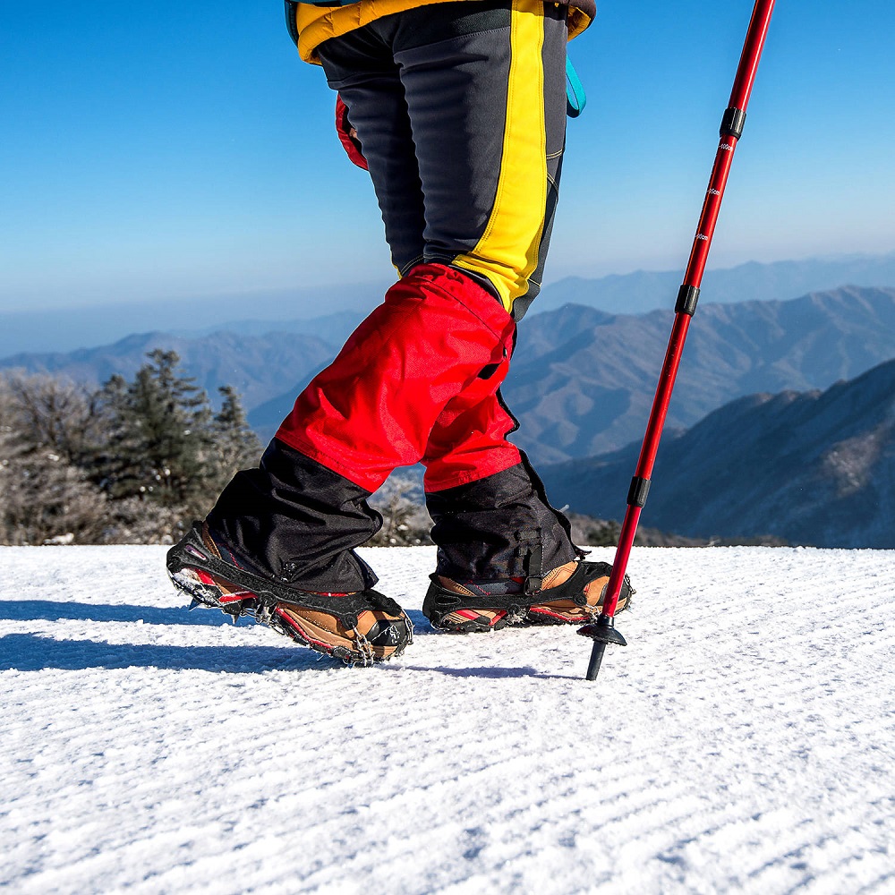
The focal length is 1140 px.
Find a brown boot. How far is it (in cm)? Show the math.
Pixel: (289, 605)
Opposite edges: (167, 558), (405, 646)
Size in the image = √((405 − 167)² + (646 − 558)²) = 254 px
Physical size ≈ 27.8 cm
Distance = focal length × physical size / size in the image = 1140 × 27.8 / 254 = 124.8 cm
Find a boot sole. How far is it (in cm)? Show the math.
Pixel: (272, 618)
Opposite edges: (168, 575), (392, 658)
Size in the image = √((392 − 168)² + (658 − 575)²) = 239 px
Physical size ≈ 26.0 cm
Distance = focal length × physical size / size in the image = 1140 × 26.0 / 239 = 124.0 cm
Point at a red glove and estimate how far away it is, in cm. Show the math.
Pixel: (348, 134)
Opposite edges: (336, 94), (364, 170)
Size in the image = √((364 − 336)² + (170 − 94)²) = 81 px
Physical size ≈ 10.9 cm
Distance = focal length × physical size / size in the image = 1140 × 10.9 / 81 = 153.4 cm
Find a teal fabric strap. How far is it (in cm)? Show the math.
Pixel: (574, 91)
Opposite edges: (567, 56), (576, 117)
Size in the image = √((576 − 567)² + (117 − 56)²) = 62 px
Physical size ≈ 7.5 cm
Distance = focal length × physical size / size in the image = 1140 × 7.5 / 62 = 137.9 cm
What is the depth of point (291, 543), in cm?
123.7
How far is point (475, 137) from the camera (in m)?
1.244
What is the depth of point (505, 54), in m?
1.235
